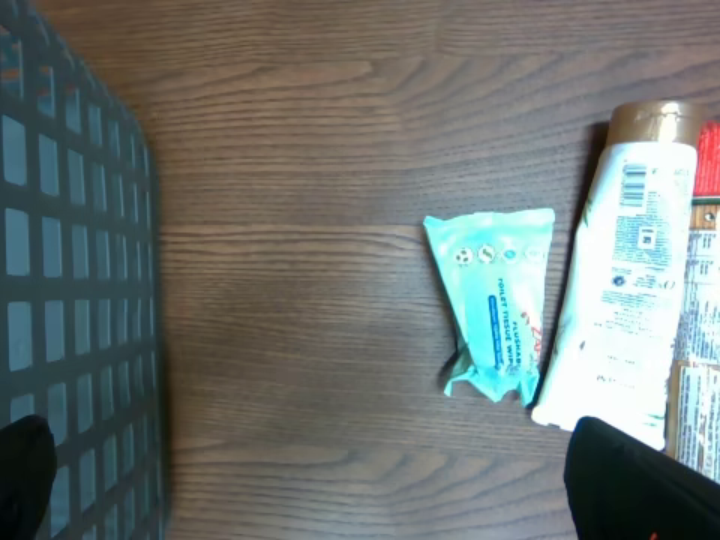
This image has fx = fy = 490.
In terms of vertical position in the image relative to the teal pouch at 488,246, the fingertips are further down.
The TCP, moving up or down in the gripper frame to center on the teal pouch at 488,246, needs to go 5.2 cm down.
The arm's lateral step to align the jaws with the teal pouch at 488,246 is 12.1 cm right.
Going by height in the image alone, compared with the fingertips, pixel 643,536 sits lower.
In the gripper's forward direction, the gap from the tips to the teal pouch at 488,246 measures 22.0 cm.
